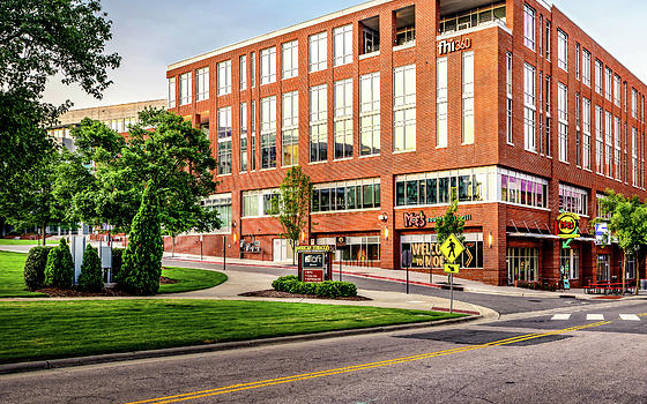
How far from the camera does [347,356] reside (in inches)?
516

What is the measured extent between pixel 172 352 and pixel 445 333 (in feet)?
26.7

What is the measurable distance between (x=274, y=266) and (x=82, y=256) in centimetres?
2848

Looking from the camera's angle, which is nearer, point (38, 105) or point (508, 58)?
point (38, 105)

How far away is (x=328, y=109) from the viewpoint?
60.0m

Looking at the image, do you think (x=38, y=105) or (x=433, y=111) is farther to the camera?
(x=433, y=111)

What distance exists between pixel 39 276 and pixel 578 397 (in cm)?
2359

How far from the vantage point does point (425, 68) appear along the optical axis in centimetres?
5272

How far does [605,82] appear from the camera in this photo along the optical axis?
6687 centimetres

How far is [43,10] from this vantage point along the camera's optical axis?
56.2ft

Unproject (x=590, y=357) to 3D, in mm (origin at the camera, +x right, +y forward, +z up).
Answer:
(5705, 12873, -3309)

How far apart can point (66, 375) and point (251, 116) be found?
58908 millimetres

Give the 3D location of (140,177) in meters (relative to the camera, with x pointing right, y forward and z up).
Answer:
(-11.27, 39.02, 1.55)

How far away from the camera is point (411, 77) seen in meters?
53.8

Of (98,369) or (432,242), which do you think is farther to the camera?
(432,242)

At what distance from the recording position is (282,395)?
9.00m

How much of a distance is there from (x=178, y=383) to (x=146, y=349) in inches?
147

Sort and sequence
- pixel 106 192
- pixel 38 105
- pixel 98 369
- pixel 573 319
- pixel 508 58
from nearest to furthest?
pixel 98 369
pixel 38 105
pixel 573 319
pixel 106 192
pixel 508 58

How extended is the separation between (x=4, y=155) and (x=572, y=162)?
53.9m

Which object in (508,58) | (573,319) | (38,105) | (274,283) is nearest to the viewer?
(38,105)

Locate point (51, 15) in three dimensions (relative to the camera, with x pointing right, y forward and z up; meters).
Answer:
(-7.29, 17.06, 5.03)

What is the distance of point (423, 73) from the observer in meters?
52.8

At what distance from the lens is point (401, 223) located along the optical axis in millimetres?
53888
